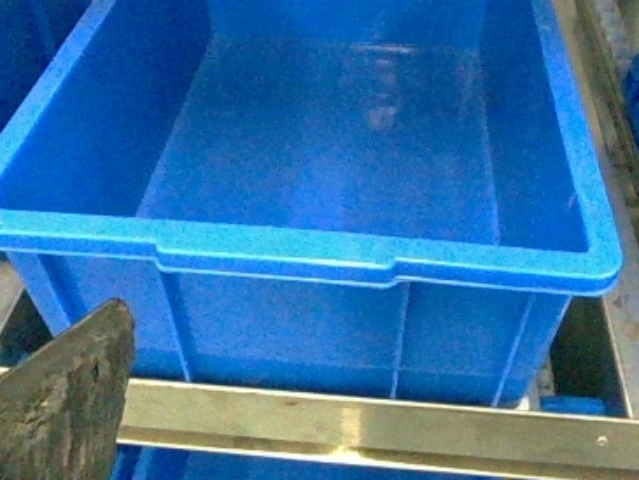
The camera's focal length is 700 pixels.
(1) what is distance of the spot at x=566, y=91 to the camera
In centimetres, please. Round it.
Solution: 44 centimetres
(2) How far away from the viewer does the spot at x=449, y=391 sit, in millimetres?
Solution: 449 millimetres
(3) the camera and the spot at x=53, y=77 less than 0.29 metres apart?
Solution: No
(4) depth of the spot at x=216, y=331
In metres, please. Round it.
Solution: 0.42 metres
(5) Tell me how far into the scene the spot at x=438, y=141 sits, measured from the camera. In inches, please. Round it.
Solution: 26 inches
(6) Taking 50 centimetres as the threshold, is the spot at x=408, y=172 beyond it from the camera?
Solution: Yes
